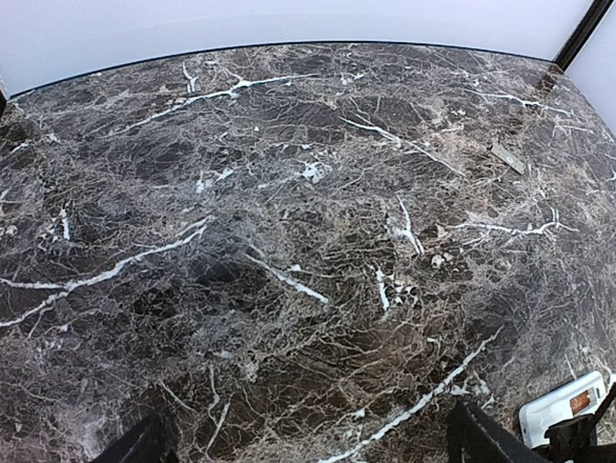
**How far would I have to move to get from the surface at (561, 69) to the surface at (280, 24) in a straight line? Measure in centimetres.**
67.5cm

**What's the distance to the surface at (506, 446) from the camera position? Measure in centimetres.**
6.2cm

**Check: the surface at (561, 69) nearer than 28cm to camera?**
No

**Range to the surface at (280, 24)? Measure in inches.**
19.1in

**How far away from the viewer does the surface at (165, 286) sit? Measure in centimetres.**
29.8cm

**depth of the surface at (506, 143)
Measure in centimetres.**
46.1cm

